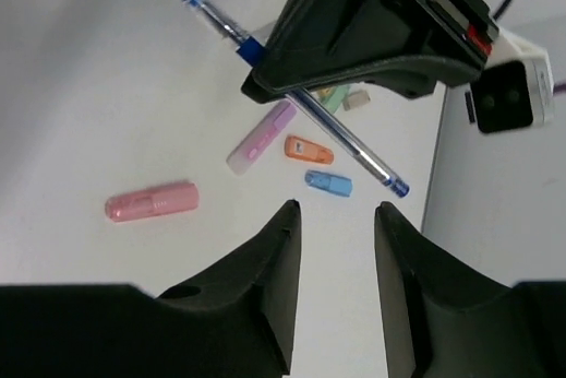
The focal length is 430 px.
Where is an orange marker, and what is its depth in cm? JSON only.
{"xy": [300, 149], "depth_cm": 54.5}
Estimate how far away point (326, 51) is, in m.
0.196
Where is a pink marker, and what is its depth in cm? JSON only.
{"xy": [175, 198], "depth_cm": 41.2}
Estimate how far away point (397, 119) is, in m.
0.748
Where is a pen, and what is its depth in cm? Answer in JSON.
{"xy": [249, 48], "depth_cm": 18.5}
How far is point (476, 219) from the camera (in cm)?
80.7
